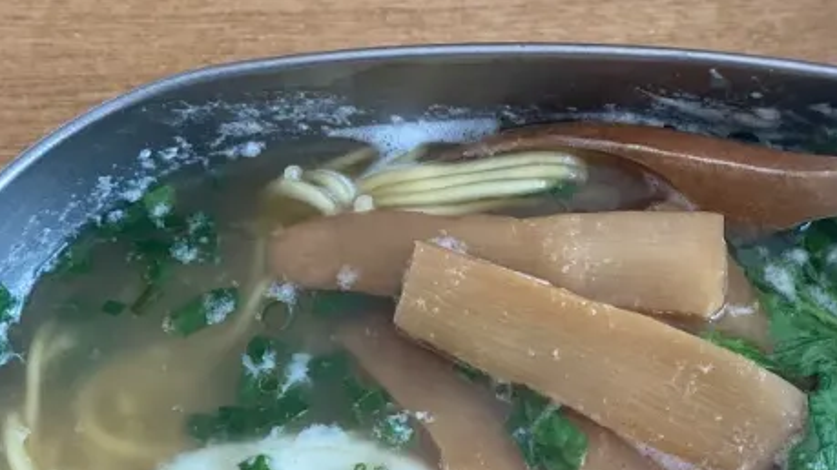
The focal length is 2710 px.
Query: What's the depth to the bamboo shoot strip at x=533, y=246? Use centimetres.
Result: Roughly 42.9 centimetres.
